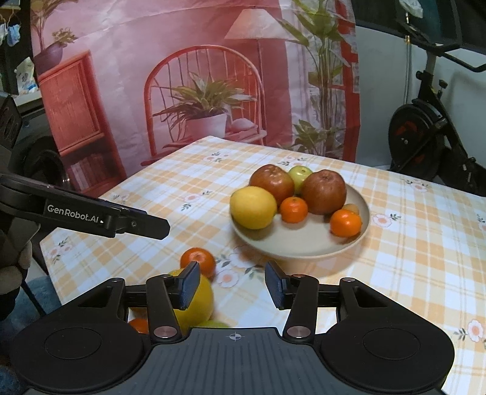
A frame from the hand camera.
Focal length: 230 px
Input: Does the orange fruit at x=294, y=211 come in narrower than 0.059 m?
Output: Yes
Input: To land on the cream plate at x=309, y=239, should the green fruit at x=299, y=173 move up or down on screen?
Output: down
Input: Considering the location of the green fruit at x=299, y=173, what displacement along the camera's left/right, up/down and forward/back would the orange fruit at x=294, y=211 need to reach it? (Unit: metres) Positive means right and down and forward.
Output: 0.023, -0.059, 0.047
